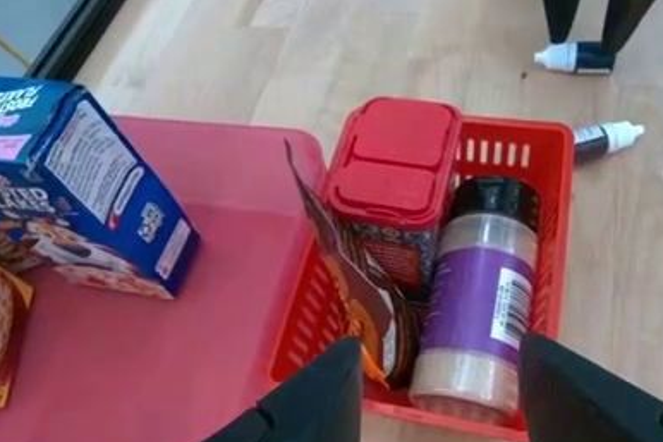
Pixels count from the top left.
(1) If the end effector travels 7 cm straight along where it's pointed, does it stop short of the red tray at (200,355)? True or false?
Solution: True
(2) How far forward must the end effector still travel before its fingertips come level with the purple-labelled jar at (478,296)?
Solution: 12.3 cm
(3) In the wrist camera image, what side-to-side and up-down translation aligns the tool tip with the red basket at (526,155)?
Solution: Right 6.1 cm, up 0.7 cm
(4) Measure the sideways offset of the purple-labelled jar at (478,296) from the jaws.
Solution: Right 3.0 cm
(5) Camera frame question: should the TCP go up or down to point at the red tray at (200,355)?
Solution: Down
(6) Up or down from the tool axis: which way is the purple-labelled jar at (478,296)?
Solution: Down
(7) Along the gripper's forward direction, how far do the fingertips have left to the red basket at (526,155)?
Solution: 18.5 cm
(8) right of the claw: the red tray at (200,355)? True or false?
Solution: False
